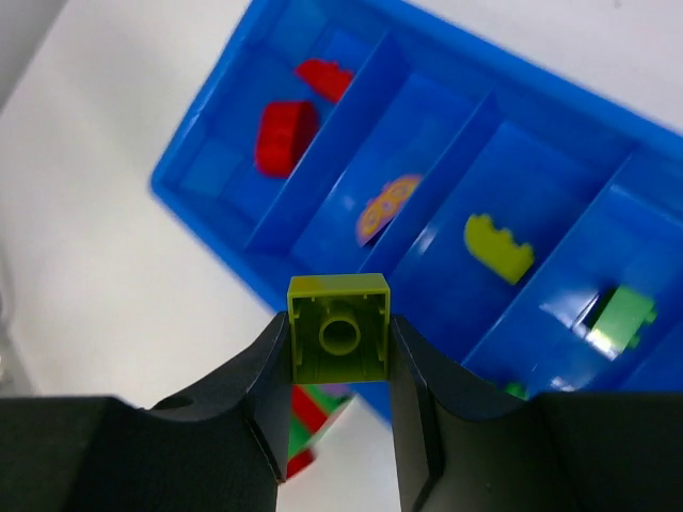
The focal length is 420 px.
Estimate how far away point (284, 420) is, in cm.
10.8
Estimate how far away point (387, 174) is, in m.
0.321
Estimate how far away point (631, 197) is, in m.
0.256
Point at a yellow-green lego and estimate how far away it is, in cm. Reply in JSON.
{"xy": [337, 312], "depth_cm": 13.1}
